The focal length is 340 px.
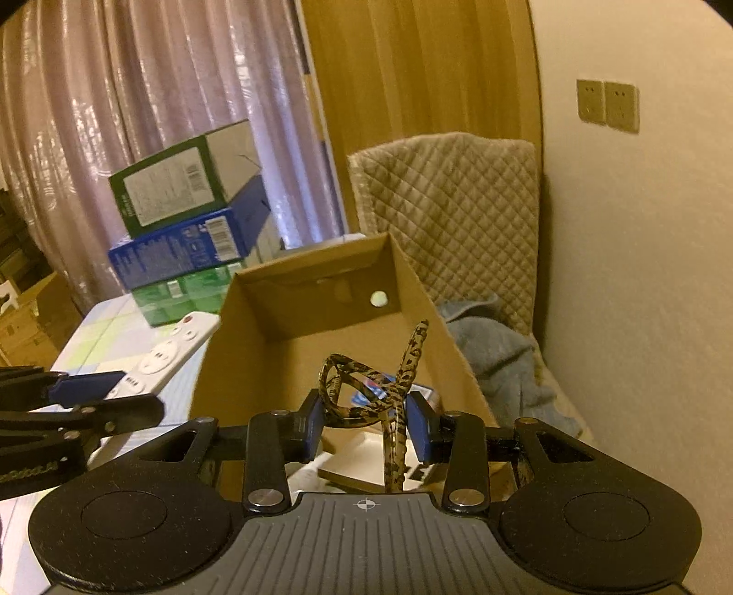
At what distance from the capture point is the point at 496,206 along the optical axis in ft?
2.226

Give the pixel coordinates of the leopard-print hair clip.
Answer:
[375, 393]

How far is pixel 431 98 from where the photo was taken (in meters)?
0.595

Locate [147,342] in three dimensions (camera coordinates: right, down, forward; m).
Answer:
(-0.419, 0.049, 0.567)

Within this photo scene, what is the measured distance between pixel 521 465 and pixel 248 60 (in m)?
1.543

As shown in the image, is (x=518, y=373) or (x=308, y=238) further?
(x=308, y=238)

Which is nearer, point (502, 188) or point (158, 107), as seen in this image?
point (502, 188)

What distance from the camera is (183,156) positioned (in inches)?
16.56

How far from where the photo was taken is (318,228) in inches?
63.41

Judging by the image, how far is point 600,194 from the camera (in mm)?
538

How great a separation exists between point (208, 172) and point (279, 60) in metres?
1.100

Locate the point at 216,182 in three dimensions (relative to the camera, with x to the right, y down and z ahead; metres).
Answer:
(-0.224, -0.203, 0.455)

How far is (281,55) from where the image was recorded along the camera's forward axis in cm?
109.9

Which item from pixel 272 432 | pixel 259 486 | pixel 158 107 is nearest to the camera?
pixel 259 486

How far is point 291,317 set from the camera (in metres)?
0.473

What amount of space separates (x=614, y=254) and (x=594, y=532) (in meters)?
0.702

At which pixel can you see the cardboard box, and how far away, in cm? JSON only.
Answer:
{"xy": [320, 293], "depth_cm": 45.6}

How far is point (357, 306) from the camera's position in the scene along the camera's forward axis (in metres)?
0.479

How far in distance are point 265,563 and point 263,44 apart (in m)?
1.604
